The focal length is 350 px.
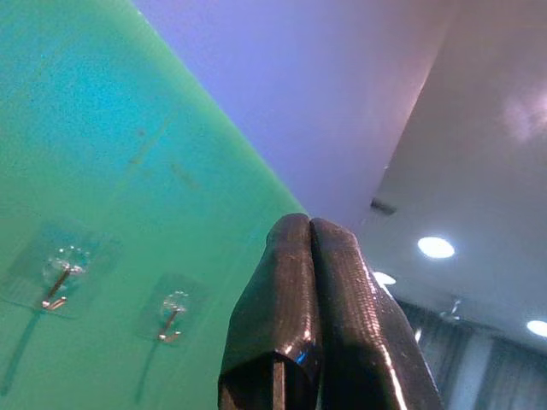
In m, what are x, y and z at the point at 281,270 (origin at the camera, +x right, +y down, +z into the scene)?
(0.001, 0.013, 0.067)

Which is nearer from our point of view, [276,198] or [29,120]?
[29,120]

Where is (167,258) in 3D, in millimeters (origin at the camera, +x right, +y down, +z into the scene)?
(-77, 38, 246)

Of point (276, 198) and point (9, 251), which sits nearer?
point (9, 251)

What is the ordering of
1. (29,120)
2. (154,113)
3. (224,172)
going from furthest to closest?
1. (224,172)
2. (154,113)
3. (29,120)

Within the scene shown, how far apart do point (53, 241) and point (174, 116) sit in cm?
10.3

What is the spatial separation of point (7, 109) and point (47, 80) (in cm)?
2.3

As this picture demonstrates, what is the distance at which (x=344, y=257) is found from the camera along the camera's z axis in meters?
0.07

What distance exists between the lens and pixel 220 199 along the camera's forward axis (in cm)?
27.4

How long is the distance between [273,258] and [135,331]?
20.9 cm

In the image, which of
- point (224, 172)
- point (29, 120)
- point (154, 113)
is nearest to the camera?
point (29, 120)

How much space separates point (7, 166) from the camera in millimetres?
167

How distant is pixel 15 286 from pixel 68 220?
1.62 inches

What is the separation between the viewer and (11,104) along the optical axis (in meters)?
0.16

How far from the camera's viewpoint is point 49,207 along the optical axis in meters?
0.18

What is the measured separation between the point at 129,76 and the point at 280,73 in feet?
0.55

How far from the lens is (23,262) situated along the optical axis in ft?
0.59

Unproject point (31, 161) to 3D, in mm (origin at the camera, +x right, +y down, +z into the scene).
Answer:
(-123, -21, 173)

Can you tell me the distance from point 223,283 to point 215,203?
7.2 centimetres

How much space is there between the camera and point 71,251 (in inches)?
7.74

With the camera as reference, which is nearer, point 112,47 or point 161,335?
point 112,47

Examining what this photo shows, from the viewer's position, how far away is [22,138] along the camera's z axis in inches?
6.65

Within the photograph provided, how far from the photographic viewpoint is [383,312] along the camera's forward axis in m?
0.06
